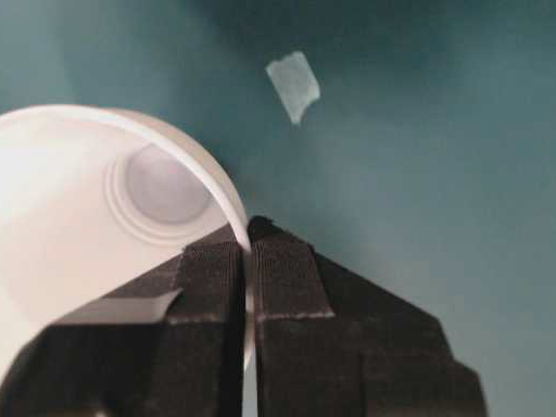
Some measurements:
camera to the paper cup located at (46, 230) distance pls
Report lengths in centimeters. Roughly is fine.
=> Close to 18 centimeters.
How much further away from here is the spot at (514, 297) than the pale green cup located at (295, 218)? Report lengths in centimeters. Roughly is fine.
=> This image doesn't seem to have a pale green cup in it.
